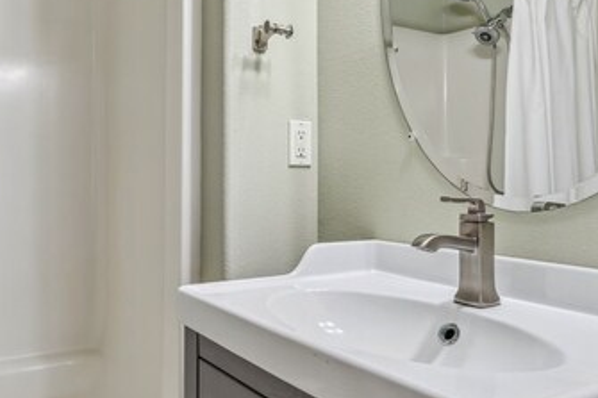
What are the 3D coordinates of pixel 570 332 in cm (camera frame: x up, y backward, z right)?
(-18, -77, 36)

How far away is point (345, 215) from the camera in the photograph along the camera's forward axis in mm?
1342

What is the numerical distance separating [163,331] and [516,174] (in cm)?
93

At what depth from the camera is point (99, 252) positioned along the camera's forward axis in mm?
1872

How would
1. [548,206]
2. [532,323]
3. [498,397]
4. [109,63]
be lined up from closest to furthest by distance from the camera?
[498,397]
[532,323]
[548,206]
[109,63]

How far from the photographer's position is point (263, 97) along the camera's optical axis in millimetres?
1292

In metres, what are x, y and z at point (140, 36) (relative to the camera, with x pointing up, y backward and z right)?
(0.49, -1.58, -0.48)

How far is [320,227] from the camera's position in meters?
1.41

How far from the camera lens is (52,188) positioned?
1.78 meters

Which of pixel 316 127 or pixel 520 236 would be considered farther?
pixel 316 127

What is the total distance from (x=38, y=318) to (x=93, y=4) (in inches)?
44.5

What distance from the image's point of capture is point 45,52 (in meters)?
1.78

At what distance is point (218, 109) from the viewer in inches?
48.7

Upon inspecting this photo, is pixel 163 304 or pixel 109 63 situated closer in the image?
pixel 163 304

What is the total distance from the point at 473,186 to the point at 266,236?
0.47 m

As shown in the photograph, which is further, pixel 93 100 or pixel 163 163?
pixel 93 100

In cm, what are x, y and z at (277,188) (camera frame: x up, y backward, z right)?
(3, -132, -6)

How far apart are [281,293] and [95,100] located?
1.28 m

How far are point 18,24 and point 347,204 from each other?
1.28 m

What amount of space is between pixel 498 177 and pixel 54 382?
4.93 feet

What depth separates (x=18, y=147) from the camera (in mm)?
1711

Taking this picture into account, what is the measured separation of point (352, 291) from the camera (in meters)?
0.99

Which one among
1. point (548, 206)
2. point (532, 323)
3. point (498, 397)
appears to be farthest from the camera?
point (548, 206)
